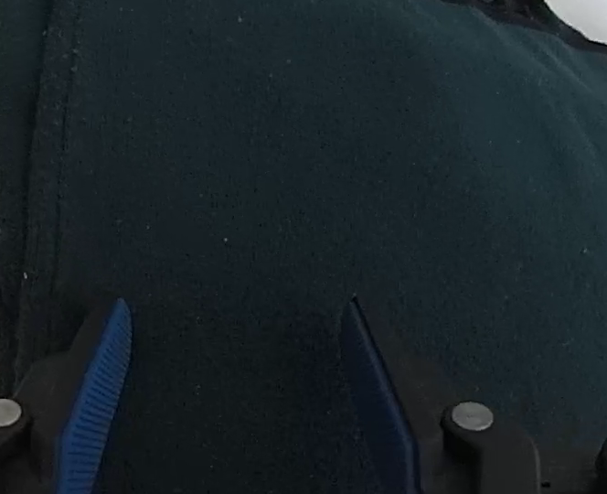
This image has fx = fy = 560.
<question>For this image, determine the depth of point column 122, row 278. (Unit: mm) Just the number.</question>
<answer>130</answer>
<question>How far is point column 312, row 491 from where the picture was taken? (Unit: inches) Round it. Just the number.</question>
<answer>5</answer>
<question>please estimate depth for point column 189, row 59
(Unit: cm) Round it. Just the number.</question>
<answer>17</answer>
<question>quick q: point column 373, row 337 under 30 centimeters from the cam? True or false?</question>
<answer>true</answer>
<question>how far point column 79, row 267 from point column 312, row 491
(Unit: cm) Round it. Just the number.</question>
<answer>8</answer>
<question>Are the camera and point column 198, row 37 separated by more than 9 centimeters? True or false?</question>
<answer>true</answer>
